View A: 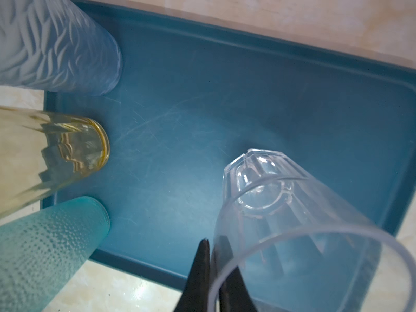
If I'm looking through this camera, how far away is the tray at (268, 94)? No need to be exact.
17 centimetres
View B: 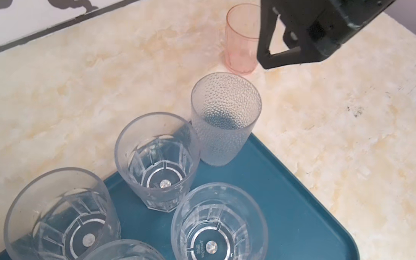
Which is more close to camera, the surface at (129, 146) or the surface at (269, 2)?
the surface at (269, 2)
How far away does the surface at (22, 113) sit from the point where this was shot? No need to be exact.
36 centimetres
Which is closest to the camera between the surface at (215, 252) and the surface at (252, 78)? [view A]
the surface at (215, 252)
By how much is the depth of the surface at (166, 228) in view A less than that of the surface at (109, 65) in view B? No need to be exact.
21 centimetres
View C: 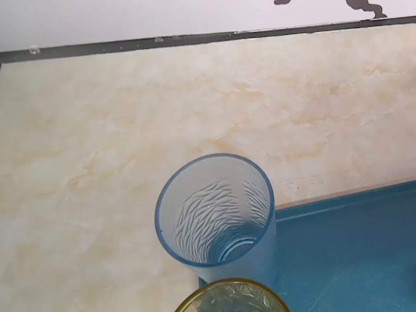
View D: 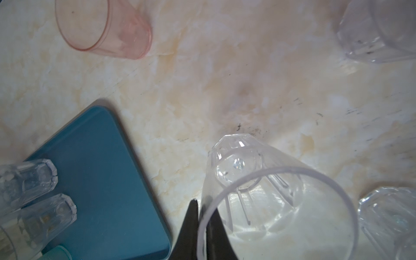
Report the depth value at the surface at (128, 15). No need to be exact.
16 centimetres
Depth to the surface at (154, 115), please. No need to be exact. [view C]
49 centimetres
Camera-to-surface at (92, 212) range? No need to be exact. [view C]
43 centimetres
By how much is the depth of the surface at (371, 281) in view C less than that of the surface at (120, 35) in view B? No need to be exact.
15 centimetres
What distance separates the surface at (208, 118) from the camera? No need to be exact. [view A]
18 centimetres
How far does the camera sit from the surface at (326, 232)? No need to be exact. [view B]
31 centimetres
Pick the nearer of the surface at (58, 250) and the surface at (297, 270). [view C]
the surface at (297, 270)
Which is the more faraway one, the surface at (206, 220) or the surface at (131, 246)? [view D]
the surface at (131, 246)
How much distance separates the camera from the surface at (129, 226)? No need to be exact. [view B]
29 centimetres
